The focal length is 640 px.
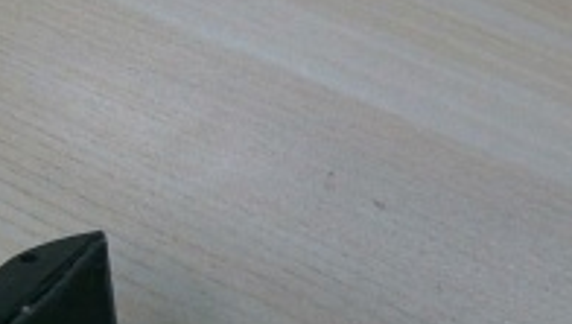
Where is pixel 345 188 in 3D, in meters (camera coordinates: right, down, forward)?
(0.011, 0.005, 0.113)

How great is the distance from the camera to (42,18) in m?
0.141

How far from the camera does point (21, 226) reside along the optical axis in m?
0.115

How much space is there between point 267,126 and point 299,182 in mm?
14

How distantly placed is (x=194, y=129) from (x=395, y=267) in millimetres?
46

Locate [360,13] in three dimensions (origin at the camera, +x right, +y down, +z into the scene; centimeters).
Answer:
(1.6, -3.1, 13.4)

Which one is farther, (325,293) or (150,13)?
(150,13)

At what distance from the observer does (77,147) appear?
123 millimetres

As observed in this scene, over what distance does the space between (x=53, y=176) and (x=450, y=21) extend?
0.083 m

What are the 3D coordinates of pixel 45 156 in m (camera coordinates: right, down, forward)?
(-0.044, -0.001, 0.123)

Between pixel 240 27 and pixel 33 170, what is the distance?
49 millimetres

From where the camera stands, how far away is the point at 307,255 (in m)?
0.107

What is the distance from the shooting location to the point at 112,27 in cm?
13.8

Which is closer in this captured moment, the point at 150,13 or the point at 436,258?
the point at 436,258

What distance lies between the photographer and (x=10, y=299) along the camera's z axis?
0.069 meters

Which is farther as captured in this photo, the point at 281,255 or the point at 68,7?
the point at 68,7

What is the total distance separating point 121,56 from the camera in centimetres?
13.4

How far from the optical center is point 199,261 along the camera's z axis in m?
0.109

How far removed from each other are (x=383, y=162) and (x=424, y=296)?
0.087 feet

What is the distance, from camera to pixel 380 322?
10.0cm

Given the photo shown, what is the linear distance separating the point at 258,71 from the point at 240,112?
0.010 meters
